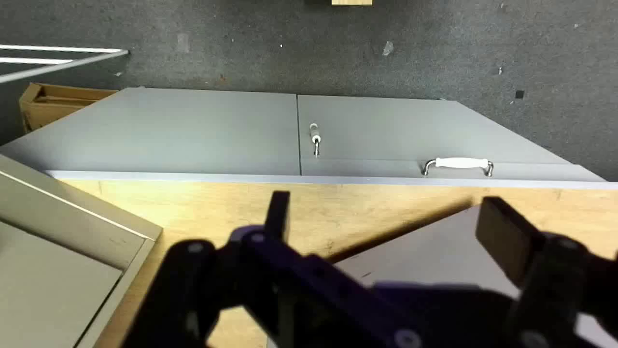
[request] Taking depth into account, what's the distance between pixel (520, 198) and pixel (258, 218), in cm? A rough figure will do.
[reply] I'd say 51 cm.
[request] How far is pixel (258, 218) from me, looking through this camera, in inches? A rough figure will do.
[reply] Around 26 in.
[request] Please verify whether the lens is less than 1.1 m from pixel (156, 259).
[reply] Yes
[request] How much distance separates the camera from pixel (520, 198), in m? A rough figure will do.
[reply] Roughly 0.70 m from the viewpoint.
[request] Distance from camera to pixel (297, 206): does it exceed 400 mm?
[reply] Yes
